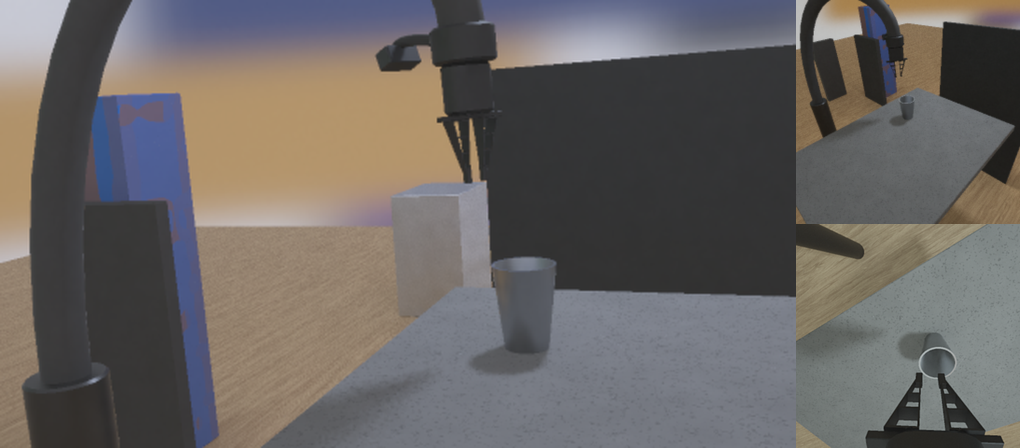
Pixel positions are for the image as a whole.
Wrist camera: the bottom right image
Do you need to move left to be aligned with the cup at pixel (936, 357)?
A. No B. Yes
A.
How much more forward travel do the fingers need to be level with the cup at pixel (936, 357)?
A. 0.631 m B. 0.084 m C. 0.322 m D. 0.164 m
D.
